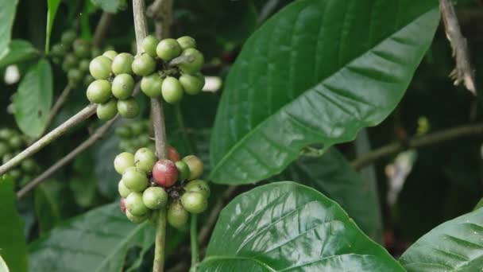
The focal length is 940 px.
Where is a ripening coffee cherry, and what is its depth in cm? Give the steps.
Pixel: (164, 173)
Edge pixels: (160, 160), (170, 186)
Span in the image = sqrt((170 - 160)**2 + (186 - 160)**2) = 28 px
Physical span ~ 1.2 cm
Distance from the camera = focal length * physical span / span in the image = 940 * 1.2 / 28 = 40.3 cm
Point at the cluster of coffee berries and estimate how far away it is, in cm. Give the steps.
Pixel: (160, 185)
Edge pixels: (114, 168), (209, 195)
Span in the image = sqrt((209 - 114)**2 + (195 - 168)**2) = 99 px
Physical span ~ 4.3 cm
Distance from the camera = focal length * physical span / span in the image = 940 * 4.3 / 99 = 40.8 cm
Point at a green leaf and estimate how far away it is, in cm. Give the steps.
Pixel: (341, 188)
Edge pixels: (302, 157), (381, 222)
Span in the image = sqrt((381 - 302)**2 + (222 - 157)**2) = 102 px
Physical span ~ 6.2 cm
Distance from the camera = focal length * physical span / span in the image = 940 * 6.2 / 102 = 57.1 cm
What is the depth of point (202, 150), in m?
0.62
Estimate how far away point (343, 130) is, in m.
0.47
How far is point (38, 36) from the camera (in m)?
0.63
